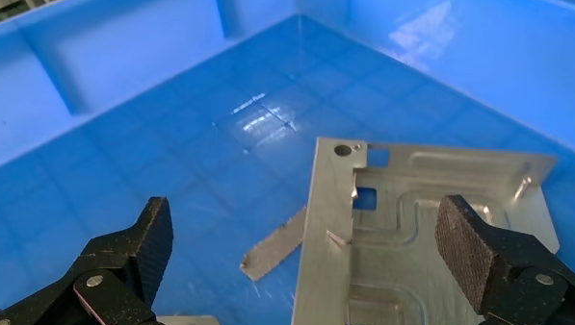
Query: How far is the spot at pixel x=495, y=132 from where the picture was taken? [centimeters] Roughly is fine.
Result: 32 centimeters
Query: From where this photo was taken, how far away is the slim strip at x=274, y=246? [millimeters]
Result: 260 millimeters
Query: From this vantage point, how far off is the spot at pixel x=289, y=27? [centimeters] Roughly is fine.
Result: 45 centimeters
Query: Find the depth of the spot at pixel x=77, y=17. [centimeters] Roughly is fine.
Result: 31 centimeters
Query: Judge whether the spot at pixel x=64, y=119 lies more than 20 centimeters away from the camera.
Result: Yes
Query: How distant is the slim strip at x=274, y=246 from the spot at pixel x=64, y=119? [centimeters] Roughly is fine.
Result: 22 centimeters
